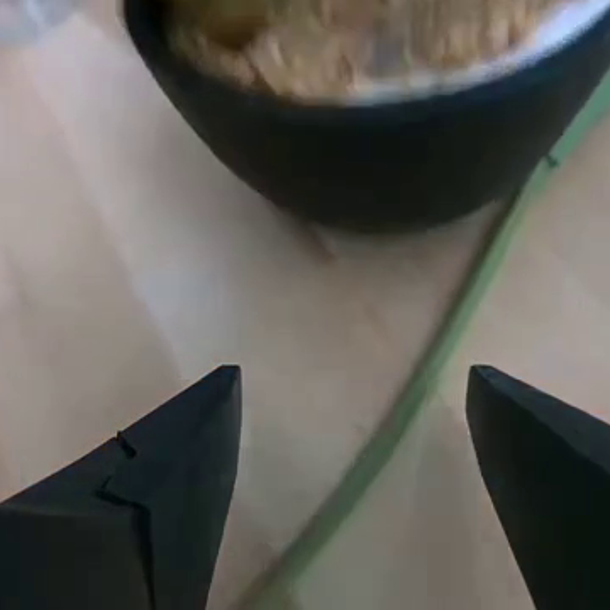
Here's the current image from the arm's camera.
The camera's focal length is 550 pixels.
Please report the distance between the fingertips and the long thin green flower stalk seen at (446, 346).

23 mm

